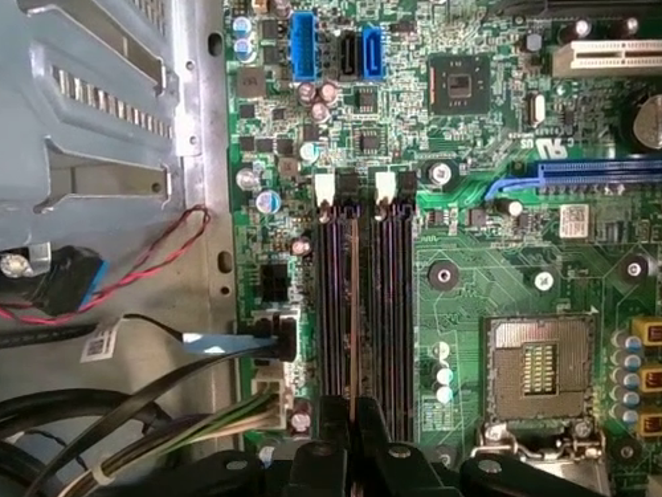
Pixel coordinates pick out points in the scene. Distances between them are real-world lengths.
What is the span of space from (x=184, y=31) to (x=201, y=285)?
0.327 feet

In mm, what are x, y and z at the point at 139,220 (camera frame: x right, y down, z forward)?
(-56, -8, 151)

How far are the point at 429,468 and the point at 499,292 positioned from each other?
112 mm

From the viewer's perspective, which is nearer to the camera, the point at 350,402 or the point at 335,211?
the point at 350,402

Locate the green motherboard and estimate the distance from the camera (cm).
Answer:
(470, 233), 20.2 cm

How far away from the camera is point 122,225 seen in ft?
0.448

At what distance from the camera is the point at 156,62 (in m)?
0.172

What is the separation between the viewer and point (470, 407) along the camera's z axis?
210 millimetres

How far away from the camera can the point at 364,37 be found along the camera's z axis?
185 millimetres

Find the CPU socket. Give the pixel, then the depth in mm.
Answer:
(535, 373), 209 mm

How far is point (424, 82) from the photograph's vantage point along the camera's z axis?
195 mm

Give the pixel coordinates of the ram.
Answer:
(354, 308)

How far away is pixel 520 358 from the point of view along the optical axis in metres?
0.207

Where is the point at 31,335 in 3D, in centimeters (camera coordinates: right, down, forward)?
(-12.1, 3.5, 20.4)

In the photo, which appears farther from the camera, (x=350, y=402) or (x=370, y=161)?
(x=370, y=161)

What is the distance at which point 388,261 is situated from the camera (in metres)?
0.195

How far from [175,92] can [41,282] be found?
0.085 m

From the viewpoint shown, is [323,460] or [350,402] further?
[350,402]

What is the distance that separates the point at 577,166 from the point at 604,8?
0.056 metres

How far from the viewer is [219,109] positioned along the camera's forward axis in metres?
0.202
